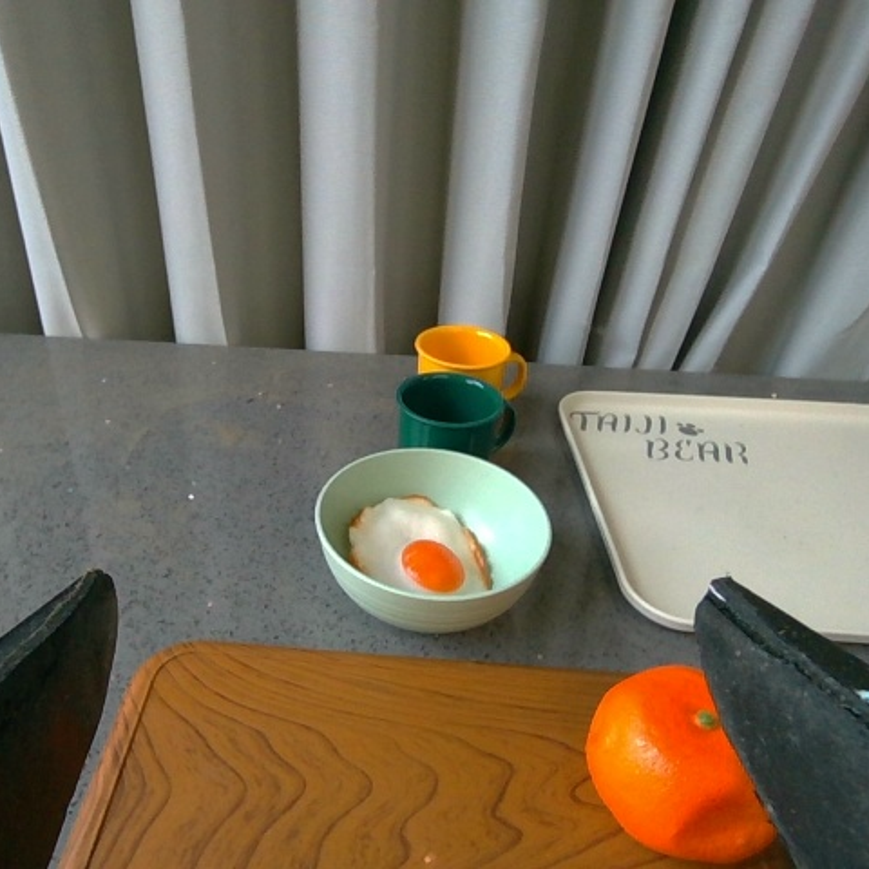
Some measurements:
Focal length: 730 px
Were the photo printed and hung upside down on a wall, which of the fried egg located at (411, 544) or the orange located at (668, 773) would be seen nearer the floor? the fried egg
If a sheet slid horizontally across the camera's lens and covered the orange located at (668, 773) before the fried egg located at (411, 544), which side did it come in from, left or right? right
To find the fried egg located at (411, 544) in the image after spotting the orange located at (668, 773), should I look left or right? left
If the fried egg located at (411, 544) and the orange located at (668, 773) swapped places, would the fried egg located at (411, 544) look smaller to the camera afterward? no
